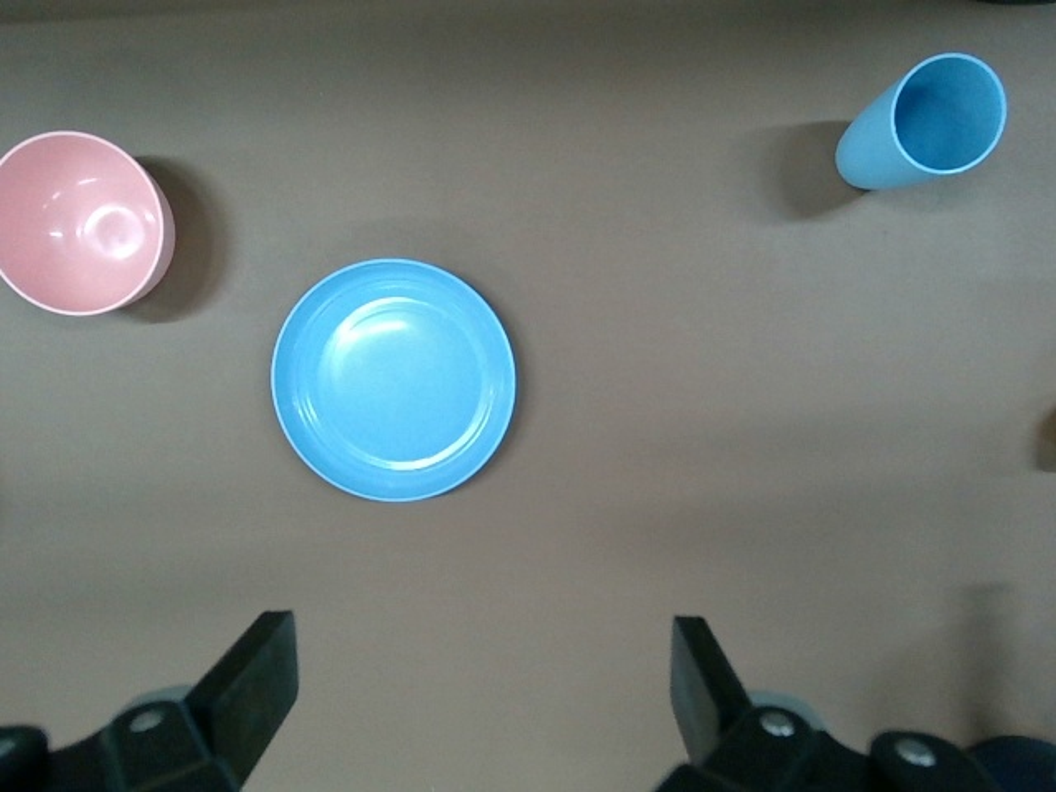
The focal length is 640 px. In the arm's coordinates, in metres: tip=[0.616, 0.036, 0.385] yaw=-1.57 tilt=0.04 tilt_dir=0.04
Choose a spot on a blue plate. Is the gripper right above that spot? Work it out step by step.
Blue plate: pixel (395, 380)
Spot straight below the gripper: (516, 434)
Gap right in the image ~ -0.102 m
Gap up in the image ~ 0.048 m
Image right, in the arm's axes = (cos(yaw), sin(yaw)) = (cos(-1.57), sin(-1.57)) = (0.001, -1.000)
Image up, in the arm's axes = (-sin(yaw), cos(yaw)) = (1.000, 0.001)
Move = gap right * image right + gap up * image up = -0.102 * (0.001, -1.000) + 0.048 * (1.000, 0.001) = (0.048, 0.102) m
New position = tip + move = (0.616, 0.036) + (0.048, 0.102) = (0.664, 0.138) m
Length of the move = sqrt(0.048**2 + 0.102**2) = 0.113 m
Lined up (within 0.02 m)? 0.113 >= 0.02, so no
